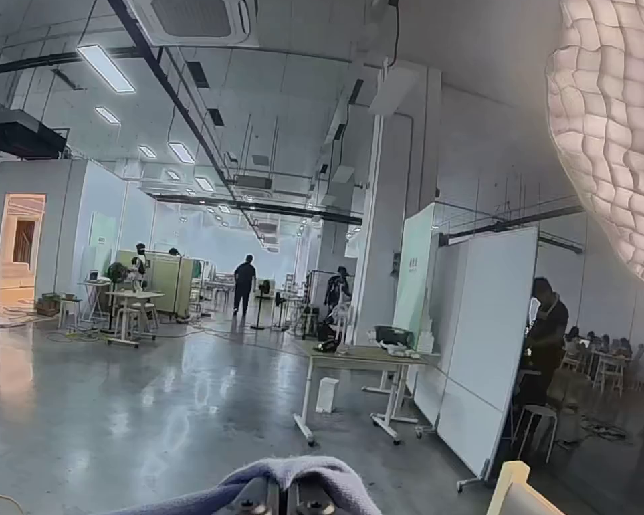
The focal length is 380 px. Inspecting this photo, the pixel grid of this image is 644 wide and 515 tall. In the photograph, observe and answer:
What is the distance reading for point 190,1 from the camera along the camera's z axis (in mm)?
2504

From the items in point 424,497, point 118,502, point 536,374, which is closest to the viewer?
point 118,502

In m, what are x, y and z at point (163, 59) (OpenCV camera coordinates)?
(-2.045, -2.788, 4.535)

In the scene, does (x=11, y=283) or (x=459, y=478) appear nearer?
(x=459, y=478)

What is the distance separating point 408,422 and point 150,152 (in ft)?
22.96

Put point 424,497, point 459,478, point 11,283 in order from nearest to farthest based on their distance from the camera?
1. point 424,497
2. point 459,478
3. point 11,283

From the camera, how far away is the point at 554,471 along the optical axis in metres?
2.62

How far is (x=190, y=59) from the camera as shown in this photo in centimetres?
596.3

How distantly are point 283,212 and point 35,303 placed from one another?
16.469 feet

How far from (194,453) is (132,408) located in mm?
928

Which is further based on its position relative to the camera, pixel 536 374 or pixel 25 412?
pixel 536 374

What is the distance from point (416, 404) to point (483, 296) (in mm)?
1799

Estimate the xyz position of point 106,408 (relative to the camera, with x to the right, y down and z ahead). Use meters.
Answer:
(-1.779, 1.205, 2.633)

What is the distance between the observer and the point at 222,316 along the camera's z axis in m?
6.79

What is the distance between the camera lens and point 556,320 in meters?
3.43

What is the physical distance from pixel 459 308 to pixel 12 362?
465.1cm

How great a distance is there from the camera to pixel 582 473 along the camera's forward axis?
2584 millimetres

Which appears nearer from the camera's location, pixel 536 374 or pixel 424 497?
pixel 424 497

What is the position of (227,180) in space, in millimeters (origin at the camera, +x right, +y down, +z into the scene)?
(-1846, -1582, 7435)

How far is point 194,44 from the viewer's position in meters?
3.17

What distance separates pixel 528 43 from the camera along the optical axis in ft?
14.40

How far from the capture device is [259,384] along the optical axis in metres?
4.07

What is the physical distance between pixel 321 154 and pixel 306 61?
7.043 ft
